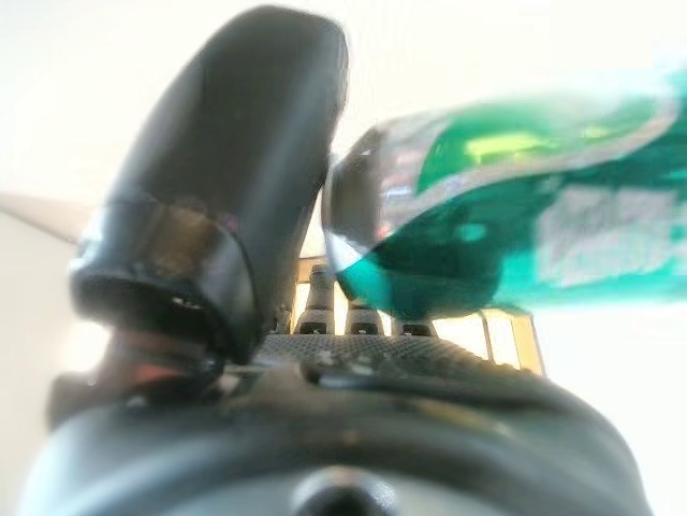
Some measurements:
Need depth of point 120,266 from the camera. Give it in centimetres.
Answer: 5.1 centimeters.
